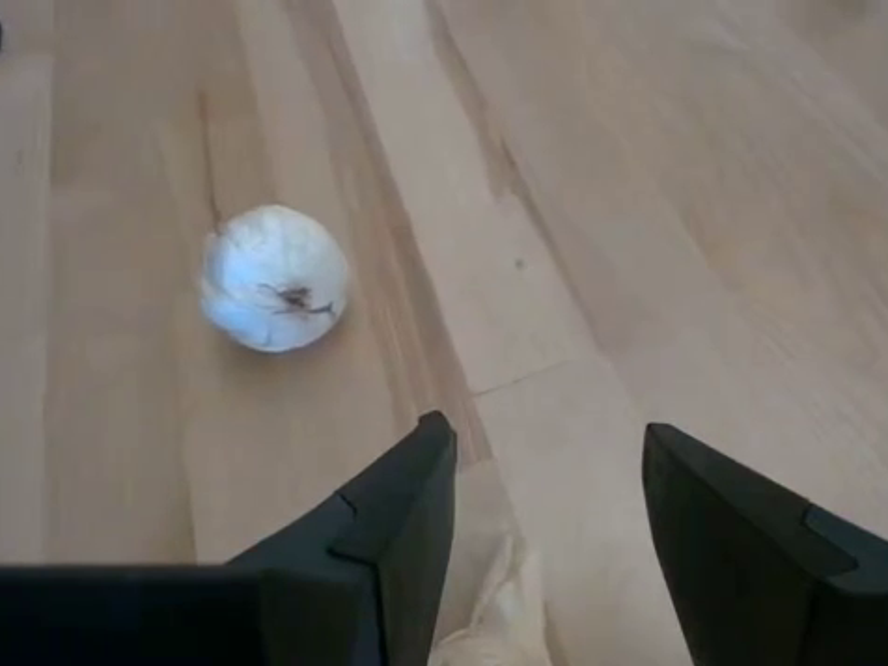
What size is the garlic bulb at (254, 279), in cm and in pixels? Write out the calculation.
True span ≈ 4.4 cm
Endpoints: (202, 279), (349, 279)
Span in the image = 349 - 202 = 147 px
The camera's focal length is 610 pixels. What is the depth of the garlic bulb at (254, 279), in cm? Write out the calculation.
Depth = focal length * true span / span in the image = 610 * 4.4 / 147 = 18.3 cm
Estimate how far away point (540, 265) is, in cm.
21.8
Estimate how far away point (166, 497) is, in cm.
19.0
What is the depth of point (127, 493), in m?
0.19
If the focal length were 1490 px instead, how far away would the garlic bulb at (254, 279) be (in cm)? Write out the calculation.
Depth = focal length * true span / span in the image = 1490 * 4.4 / 147 = 44.6 cm
